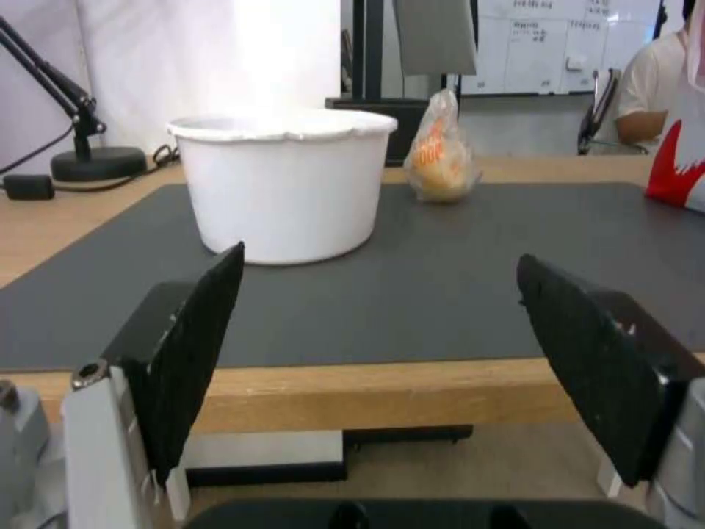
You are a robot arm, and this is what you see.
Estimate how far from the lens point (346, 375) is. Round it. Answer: 23 centimetres
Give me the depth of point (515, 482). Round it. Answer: 115 centimetres
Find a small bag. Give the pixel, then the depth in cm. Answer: (440, 151), 46 centimetres
